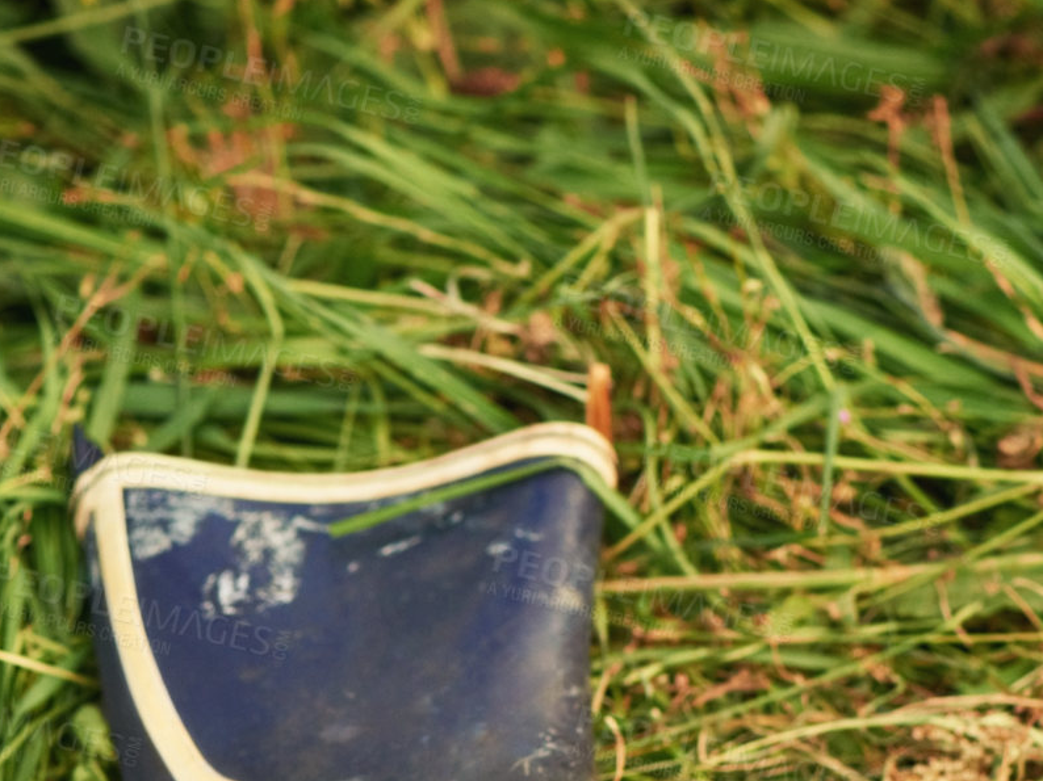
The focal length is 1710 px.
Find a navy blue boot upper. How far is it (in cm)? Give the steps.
Pixel: (346, 679)
Endpoints: (118, 743), (587, 607)
Span in the image = √((587 − 118)² + (743 − 607)²) = 488 px
Real span ≈ 11.4 cm
Depth = focal length × real span ÷ span in the image = 1710 × 11.4 ÷ 488 = 39.9 cm
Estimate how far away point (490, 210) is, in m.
0.49
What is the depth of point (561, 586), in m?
0.41
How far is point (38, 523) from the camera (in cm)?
44.8
